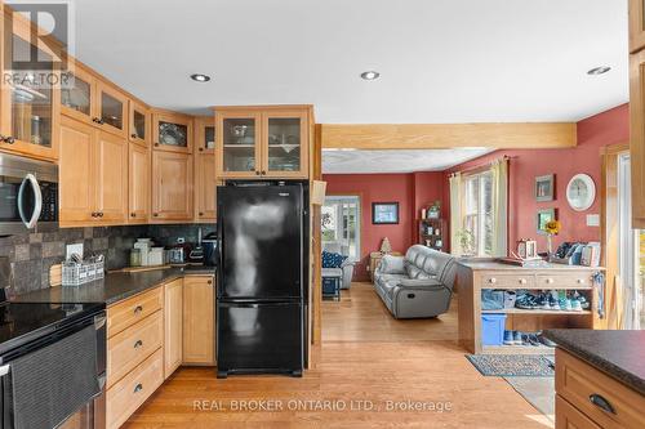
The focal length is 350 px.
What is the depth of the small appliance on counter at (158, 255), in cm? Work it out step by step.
Opposite edges: (157, 246), (157, 265)
True size ≈ 18.4 cm
Size in pixels = 265 - 246 = 19 px
Distance = focal length * true size / size in pixels = 350 * 18.4 / 19 = 338.9 cm
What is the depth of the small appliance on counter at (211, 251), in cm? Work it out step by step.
Opposite edges: (209, 232), (212, 266)
True size ≈ 33.3 cm
Size in pixels = sqrt((212 - 209)^2 + (266 - 232)^2) = 34 px
Distance = focal length * true size / size in pixels = 350 * 33.3 / 34 = 342.8 cm
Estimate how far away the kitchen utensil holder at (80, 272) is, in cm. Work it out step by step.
Opposite edges: (61, 273), (104, 273)
True size ≈ 30.4 cm
Size in pixels = 104 - 61 = 43 px
Distance = focal length * true size / size in pixels = 350 * 30.4 / 43 = 247.4 cm
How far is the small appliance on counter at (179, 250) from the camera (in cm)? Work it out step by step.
Opposite edges: (179, 237), (179, 264)
True size ≈ 27.0 cm
Size in pixels = 264 - 237 = 27 px
Distance = focal length * true size / size in pixels = 350 * 27.0 / 27 = 350.0 cm
